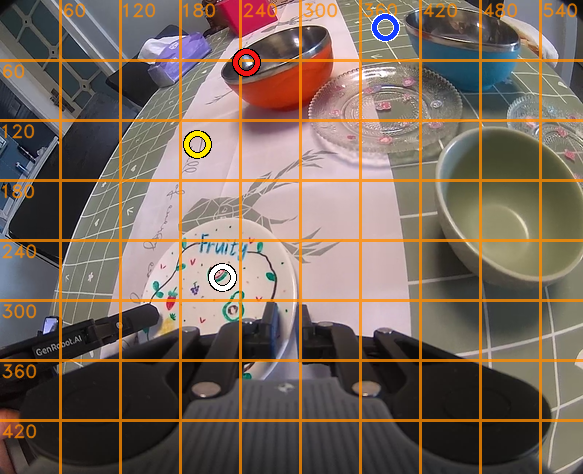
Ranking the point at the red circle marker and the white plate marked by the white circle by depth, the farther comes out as the point at the red circle marker.
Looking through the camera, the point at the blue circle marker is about 0.32 m away.
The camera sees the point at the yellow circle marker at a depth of 0.33 m.
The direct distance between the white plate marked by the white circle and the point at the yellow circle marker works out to 0.22 m.
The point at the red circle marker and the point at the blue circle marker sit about 0.25 m from each other.
